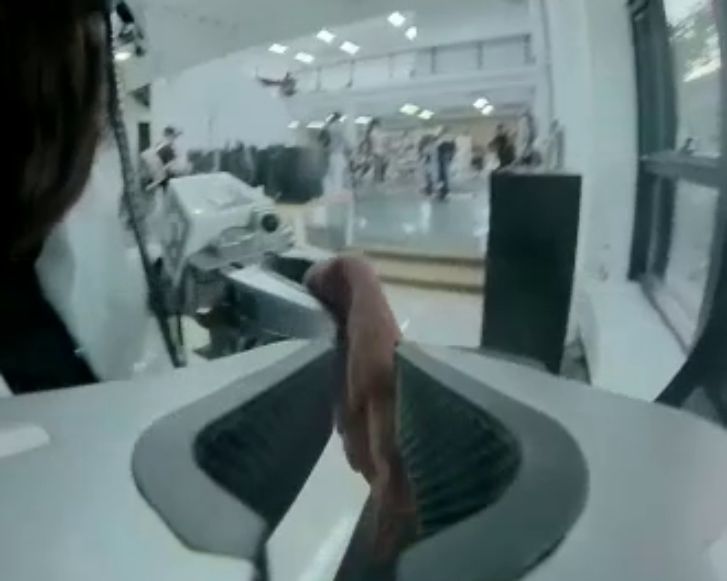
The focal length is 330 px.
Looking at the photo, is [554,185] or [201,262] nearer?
[201,262]

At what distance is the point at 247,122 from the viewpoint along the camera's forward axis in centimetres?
445.7

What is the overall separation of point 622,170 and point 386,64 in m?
4.031

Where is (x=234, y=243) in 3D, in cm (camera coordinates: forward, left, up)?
(24.9, 10.0, 3.3)

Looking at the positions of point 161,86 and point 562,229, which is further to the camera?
point 161,86

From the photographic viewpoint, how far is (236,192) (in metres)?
0.277

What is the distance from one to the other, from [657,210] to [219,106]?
548.6cm

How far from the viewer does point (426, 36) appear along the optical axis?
3956 mm

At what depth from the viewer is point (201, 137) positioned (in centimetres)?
458.8

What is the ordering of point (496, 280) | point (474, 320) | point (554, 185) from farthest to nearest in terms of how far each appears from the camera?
point (474, 320) → point (496, 280) → point (554, 185)

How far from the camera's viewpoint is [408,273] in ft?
9.771

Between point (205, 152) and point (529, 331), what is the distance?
5.142 metres

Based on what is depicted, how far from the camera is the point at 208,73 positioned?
4.157 m

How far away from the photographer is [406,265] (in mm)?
3128

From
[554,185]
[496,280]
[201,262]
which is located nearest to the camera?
[201,262]

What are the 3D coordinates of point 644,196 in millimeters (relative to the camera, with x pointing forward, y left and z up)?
(1453, -1554, 403)

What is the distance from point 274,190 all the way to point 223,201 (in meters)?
2.727

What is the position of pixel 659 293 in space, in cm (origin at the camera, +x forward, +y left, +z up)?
(139.4, -148.3, -12.4)

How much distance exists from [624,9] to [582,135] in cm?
78.1

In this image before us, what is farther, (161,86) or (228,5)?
(161,86)

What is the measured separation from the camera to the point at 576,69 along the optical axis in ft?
5.180

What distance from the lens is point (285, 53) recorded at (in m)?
4.031

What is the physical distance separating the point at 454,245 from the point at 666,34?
8.194 feet
